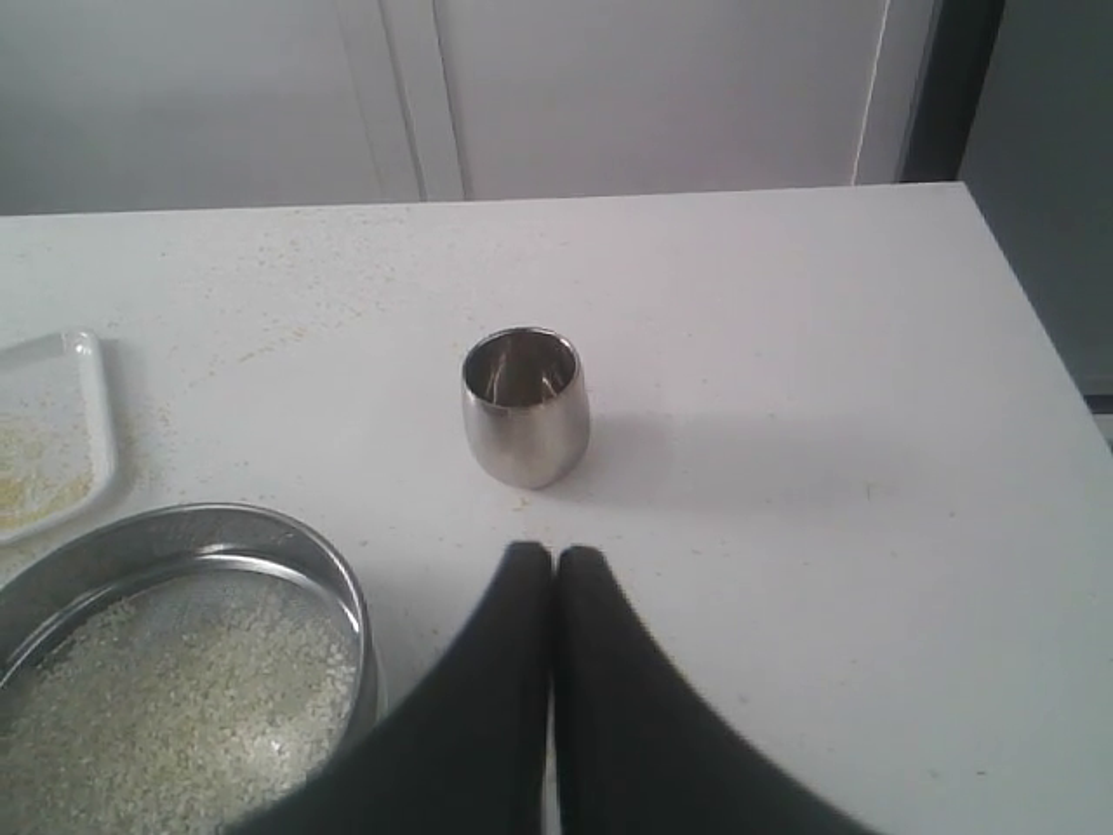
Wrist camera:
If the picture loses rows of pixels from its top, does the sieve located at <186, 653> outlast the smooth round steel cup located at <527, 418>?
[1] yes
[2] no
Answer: 1
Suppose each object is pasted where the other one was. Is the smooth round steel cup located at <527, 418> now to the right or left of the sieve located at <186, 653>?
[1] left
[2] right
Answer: 1
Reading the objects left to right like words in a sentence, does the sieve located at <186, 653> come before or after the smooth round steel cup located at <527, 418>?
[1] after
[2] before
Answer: 2
